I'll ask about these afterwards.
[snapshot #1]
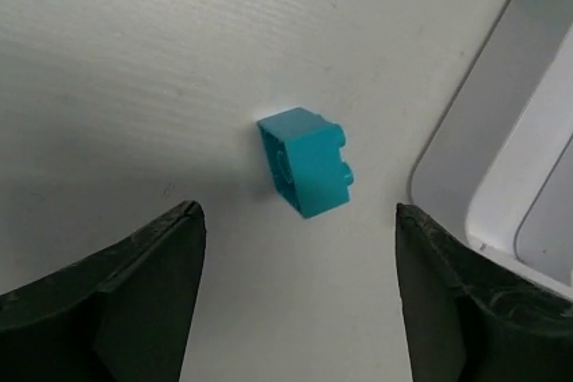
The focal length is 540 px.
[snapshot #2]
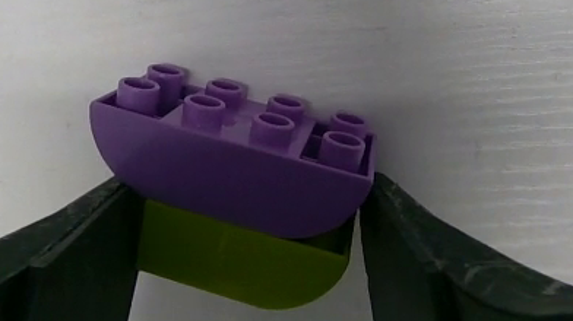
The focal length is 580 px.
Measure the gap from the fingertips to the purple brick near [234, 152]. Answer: Around 0.030 m to the purple brick near [234, 152].
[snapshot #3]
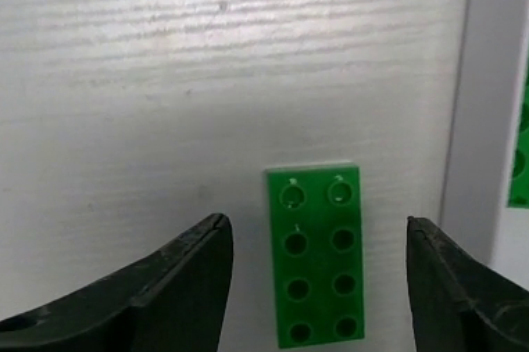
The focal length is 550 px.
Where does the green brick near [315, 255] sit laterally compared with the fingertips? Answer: For the green brick near [315, 255]: 0.002 m to the left.
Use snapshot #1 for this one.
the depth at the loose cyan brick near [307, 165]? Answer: Around 0.188 m.
